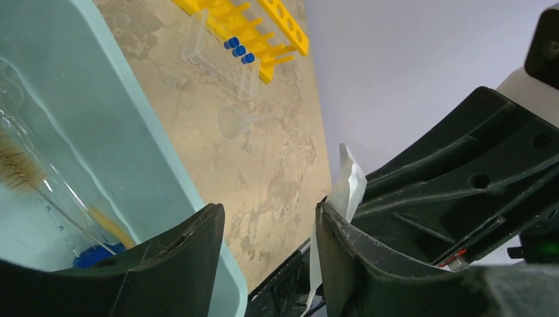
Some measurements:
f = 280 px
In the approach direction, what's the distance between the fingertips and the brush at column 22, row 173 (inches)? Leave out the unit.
2.3

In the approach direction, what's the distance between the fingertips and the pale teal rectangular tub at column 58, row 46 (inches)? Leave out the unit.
3.8

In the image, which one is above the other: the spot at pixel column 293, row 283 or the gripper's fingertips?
the gripper's fingertips

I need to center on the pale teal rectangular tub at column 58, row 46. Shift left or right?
left

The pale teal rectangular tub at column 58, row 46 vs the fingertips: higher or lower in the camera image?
higher

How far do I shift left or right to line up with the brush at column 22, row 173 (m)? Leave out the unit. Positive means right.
-0.197

